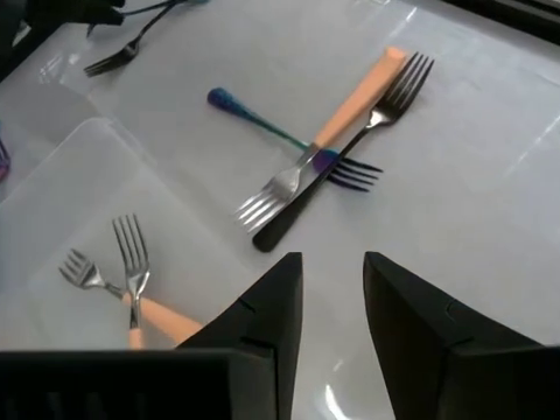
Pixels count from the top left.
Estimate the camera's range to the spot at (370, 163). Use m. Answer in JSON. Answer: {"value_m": 0.303}
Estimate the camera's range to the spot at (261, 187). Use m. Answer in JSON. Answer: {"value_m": 0.330}
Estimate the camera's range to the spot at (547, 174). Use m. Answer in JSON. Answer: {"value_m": 0.257}
